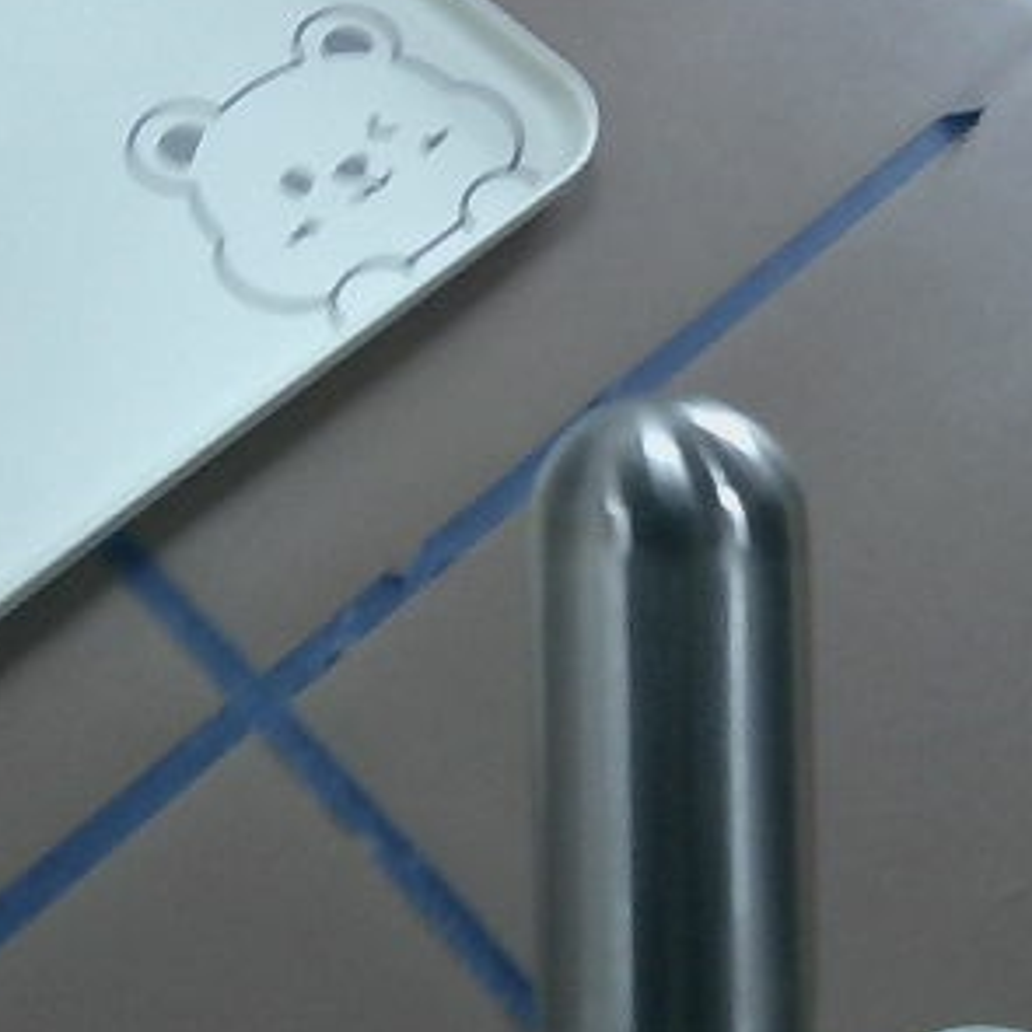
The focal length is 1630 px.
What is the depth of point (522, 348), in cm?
48.3
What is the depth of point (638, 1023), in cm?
10.8
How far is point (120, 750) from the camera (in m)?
0.391
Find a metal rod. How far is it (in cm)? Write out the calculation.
Location: (673, 603)
Edges: (539, 766), (801, 763)
Span in pixels = √((801 - 539)² + (766 - 763)²) = 262 px
True span ≈ 1.8 cm
Depth = focal length × true span / span in pixels = 1630 × 1.8 / 262 = 11.2 cm
